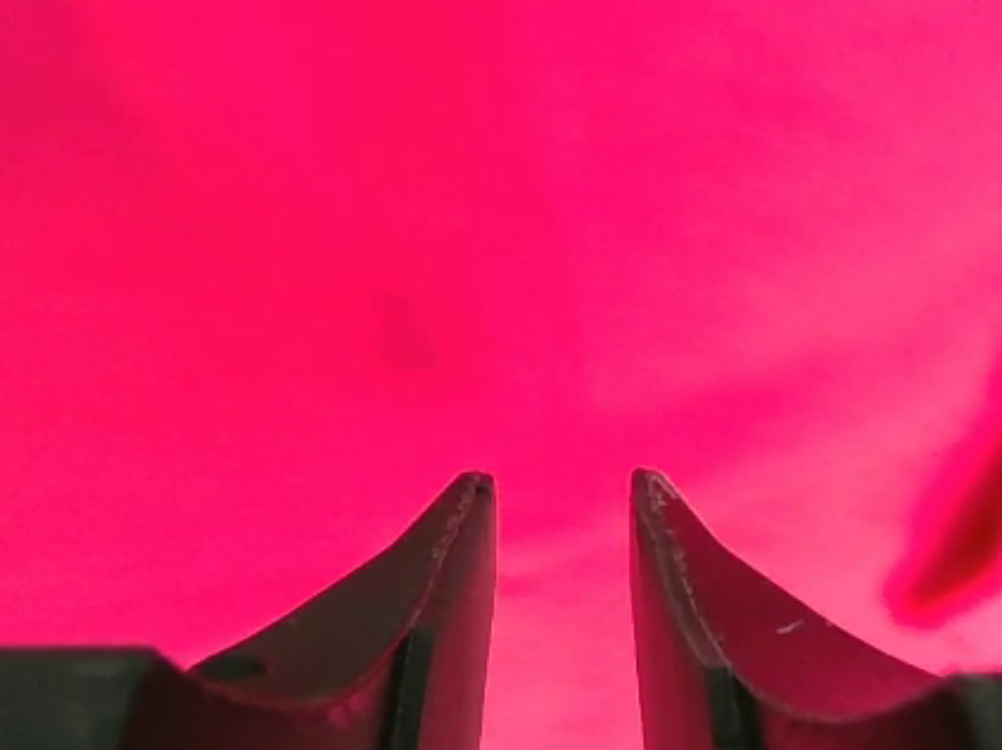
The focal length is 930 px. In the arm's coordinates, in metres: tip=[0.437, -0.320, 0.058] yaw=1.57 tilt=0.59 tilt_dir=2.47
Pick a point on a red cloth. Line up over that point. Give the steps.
Red cloth: at (222, 217)
Where the gripper would land: (496, 409)
Offset right in the picture ≈ -0.044 m
Offset up in the picture ≈ 0.043 m
Picture right, in the arm's axes = (cos(yaw), sin(yaw)) = (cos(1.57), sin(1.57)) = (0.001, 1.000)
Picture up, in the arm's axes = (-sin(yaw), cos(yaw)) = (-1.000, 0.001)
Move = offset right × picture right + offset up × picture up = -0.044 × (0.001, 1.000) + 0.043 × (-1.000, 0.001) = (-0.043, -0.044) m
Target = tip + move = (0.437, -0.320) + (-0.043, -0.044) = (0.394, -0.364) m
Length of the move = √((-0.043)² + (-0.044)²) = 0.062 m
Lined up to begin with (within 0.02 m)? 0.062 ≥ 0.02, so no
